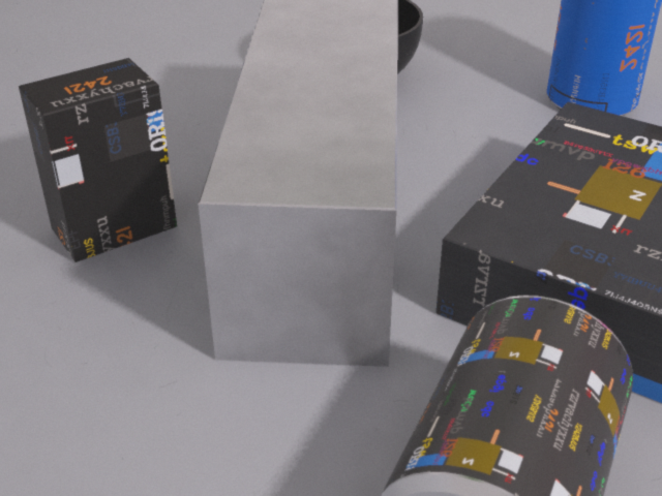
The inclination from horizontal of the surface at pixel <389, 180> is 1 degree.
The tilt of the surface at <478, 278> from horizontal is 90 degrees.
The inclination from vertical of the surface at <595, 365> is 55 degrees.
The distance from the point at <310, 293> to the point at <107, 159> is 15 centimeters.
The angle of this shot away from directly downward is 53 degrees.
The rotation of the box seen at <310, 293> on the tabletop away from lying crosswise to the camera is 86 degrees.
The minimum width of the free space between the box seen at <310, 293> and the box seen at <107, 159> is 4 centimeters.
